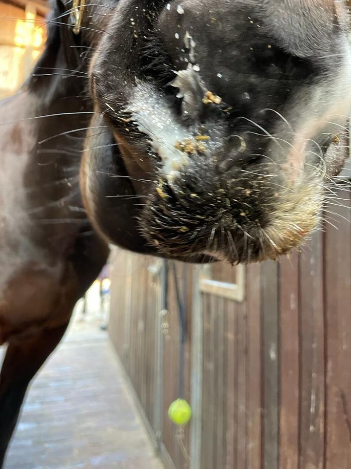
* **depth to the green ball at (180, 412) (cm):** 134
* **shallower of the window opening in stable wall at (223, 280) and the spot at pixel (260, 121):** spot at pixel (260, 121)
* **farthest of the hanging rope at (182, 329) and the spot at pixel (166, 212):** hanging rope at (182, 329)
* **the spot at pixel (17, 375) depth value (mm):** 1084
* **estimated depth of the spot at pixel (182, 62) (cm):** 65
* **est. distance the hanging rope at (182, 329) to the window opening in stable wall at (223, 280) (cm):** 23
